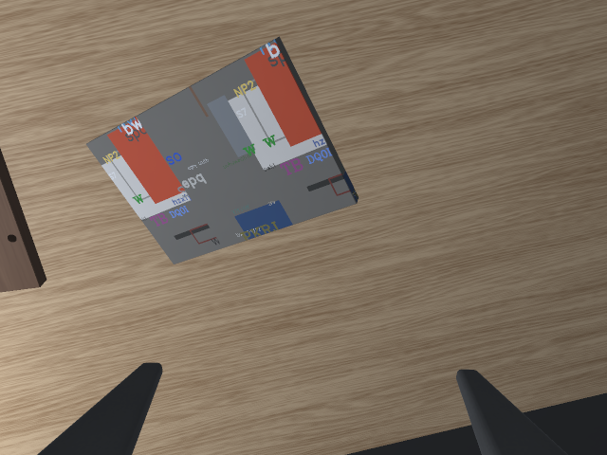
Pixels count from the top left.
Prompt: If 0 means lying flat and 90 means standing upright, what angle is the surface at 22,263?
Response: Around 0°

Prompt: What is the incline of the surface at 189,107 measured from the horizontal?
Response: Around 23°

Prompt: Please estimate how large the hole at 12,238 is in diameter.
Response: Around 9 mm

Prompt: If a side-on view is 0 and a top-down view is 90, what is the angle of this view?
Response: Around 67°

